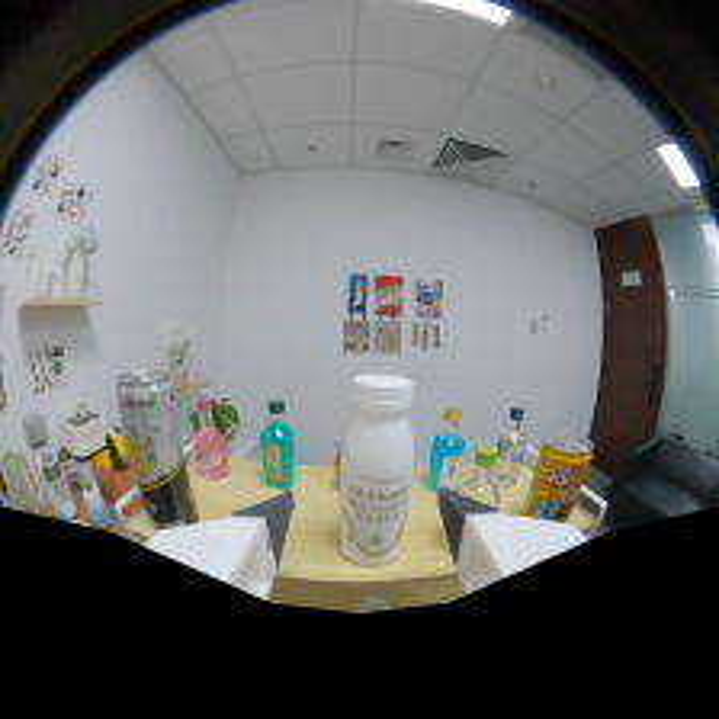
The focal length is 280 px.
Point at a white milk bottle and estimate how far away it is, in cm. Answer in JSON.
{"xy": [377, 450], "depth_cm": 16.9}
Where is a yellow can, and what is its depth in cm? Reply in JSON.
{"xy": [566, 457], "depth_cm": 17.4}
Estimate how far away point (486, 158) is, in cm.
148.0
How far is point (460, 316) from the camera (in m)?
2.02
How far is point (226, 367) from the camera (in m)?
2.00
